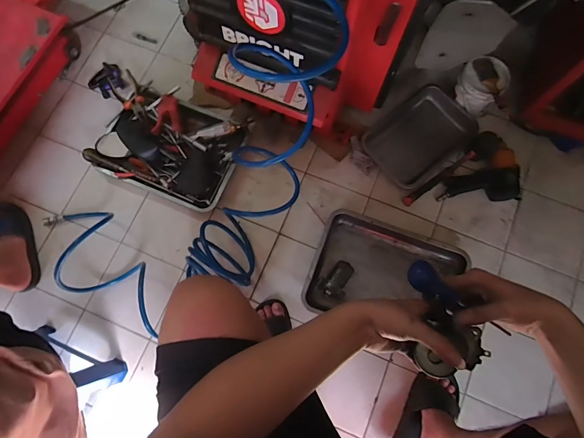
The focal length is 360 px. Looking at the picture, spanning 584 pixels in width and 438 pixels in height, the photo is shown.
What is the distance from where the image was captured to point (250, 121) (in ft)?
3.59

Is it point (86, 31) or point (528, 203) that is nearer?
point (528, 203)

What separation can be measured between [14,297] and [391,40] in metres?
1.17

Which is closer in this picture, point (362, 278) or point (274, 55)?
point (274, 55)

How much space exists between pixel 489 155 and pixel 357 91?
0.44 meters

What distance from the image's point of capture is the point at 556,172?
3.600ft

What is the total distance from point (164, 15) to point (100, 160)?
0.57 m

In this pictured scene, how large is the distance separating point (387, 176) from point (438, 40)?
0.36 meters

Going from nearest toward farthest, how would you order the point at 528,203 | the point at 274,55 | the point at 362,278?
the point at 274,55 < the point at 362,278 < the point at 528,203

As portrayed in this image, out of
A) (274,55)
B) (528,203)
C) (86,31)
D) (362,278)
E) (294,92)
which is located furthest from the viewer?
(86,31)

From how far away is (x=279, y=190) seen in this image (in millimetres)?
1094

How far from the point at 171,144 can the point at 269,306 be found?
57.1 cm

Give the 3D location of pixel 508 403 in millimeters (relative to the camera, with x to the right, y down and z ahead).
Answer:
(561, 480, 933)

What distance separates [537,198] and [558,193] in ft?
0.17

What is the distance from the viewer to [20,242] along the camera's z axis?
3.213 feet

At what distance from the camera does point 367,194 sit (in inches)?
42.38

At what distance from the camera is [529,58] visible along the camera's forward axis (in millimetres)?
1214

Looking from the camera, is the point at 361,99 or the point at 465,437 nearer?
the point at 465,437

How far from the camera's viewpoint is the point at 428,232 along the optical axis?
104.6 cm

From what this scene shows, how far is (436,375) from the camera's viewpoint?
405 millimetres

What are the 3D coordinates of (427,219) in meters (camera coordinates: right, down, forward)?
(0.393, 0.003, 1.059)

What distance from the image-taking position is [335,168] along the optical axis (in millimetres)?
1099

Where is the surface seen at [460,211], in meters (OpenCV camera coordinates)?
(0.496, -0.022, 1.071)
